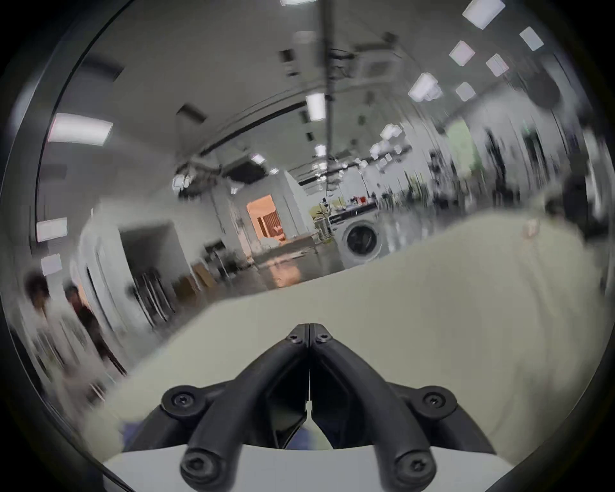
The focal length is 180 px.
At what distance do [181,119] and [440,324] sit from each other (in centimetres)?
670.6

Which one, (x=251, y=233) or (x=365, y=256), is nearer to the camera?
(x=365, y=256)

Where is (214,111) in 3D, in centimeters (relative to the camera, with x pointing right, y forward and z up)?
(-291.7, 415.9, 421.3)

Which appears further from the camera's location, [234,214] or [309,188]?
[309,188]

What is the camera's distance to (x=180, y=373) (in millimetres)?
393

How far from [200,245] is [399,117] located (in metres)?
8.868

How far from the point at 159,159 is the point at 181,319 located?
238.07 inches

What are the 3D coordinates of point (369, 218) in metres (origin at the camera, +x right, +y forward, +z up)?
(0.682, 1.921, 0.309)

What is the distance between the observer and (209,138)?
5.090 m

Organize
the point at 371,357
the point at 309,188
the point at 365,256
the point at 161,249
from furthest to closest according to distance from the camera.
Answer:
1. the point at 309,188
2. the point at 161,249
3. the point at 365,256
4. the point at 371,357

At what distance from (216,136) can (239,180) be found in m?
1.941

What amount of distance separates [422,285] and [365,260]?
1502 mm

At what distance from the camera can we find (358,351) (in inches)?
14.41

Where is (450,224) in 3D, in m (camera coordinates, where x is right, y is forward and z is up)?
(2.675, 2.709, 0.416)

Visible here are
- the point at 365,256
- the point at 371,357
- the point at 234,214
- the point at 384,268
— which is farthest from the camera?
the point at 234,214

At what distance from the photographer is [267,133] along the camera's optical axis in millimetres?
6865

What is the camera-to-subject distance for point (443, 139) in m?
4.937

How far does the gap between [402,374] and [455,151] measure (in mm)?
6282

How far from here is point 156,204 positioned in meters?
3.883

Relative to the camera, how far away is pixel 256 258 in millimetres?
2040

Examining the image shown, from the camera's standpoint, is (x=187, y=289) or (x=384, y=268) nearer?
(x=384, y=268)

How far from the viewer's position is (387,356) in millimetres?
317

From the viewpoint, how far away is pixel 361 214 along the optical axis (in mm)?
1927
